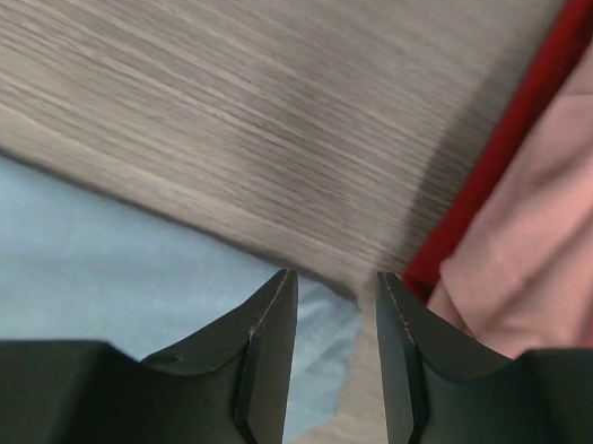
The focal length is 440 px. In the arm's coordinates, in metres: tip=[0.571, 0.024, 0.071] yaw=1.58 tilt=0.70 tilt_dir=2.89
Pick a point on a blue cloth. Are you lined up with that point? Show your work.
Blue cloth: pixel (78, 266)
Going straight down, the gripper lands at: (314, 248)
Error right in the image ~ -0.095 m
Error up in the image ~ -0.004 m
Image right, in the arm's axes = (cos(yaw), sin(yaw)) = (cos(1.58), sin(1.58)) = (-0.009, 1.000)
Image up, in the arm's axes = (-sin(yaw), cos(yaw)) = (-1.000, -0.009)
Move = error right * image right + error up * image up = -0.095 * (-0.009, 1.000) + (-0.004) * (-1.000, -0.009) = (0.005, -0.095) m
Goal = tip + move = (0.571, 0.024) + (0.005, -0.095) = (0.576, -0.071) m
Length of the move = sqrt(0.005**2 + (-0.095)**2) = 0.095 m
Lined up (within 0.02 m)? 0.095 >= 0.02, so no
